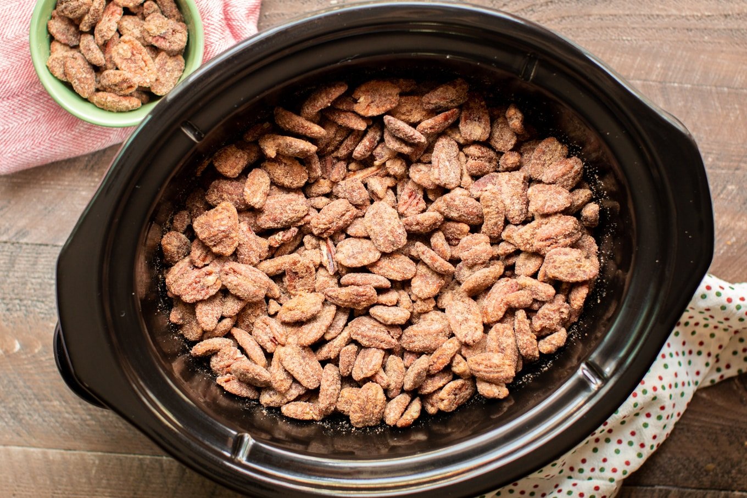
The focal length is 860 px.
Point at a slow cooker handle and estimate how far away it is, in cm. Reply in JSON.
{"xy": [68, 370], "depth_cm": 51.6}
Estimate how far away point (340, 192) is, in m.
0.525
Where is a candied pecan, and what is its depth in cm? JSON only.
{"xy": [570, 265], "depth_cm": 49.8}
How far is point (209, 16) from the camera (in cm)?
58.2
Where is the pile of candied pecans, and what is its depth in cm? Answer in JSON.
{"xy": [382, 252], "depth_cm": 52.0}
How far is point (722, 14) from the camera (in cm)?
60.3
